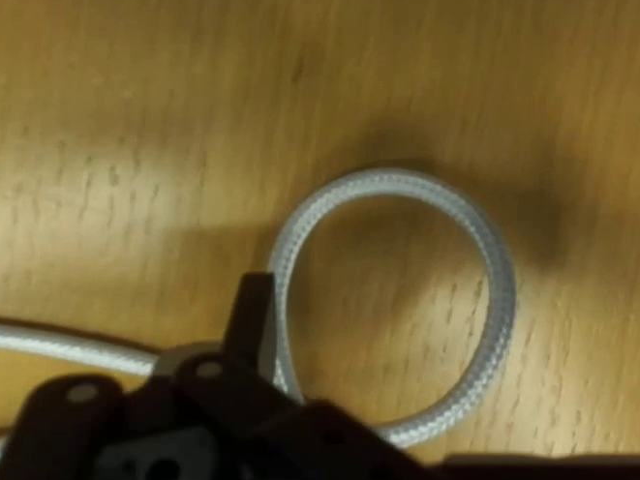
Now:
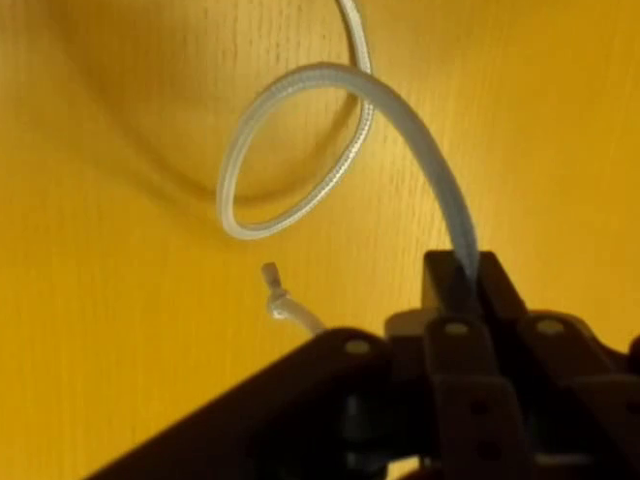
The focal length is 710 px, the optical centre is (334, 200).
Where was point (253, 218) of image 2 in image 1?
out of view
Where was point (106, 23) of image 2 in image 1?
out of view
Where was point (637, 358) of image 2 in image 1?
on the gripper
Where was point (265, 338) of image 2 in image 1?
out of view
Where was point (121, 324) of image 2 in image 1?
out of view
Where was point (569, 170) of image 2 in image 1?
out of view
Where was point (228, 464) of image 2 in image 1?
on the gripper
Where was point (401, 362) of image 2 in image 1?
on the gripper
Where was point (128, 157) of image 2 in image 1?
out of view
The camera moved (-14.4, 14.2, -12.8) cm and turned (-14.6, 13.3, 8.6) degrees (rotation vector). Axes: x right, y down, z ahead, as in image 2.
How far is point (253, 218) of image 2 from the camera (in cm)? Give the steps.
Same point in image 1: out of view, so can't triangulate
Depth by eye ≈ 32.8 cm
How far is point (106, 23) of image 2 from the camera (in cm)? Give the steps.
Same point in image 1: out of view, so can't triangulate
Depth by eye ≈ 27.5 cm
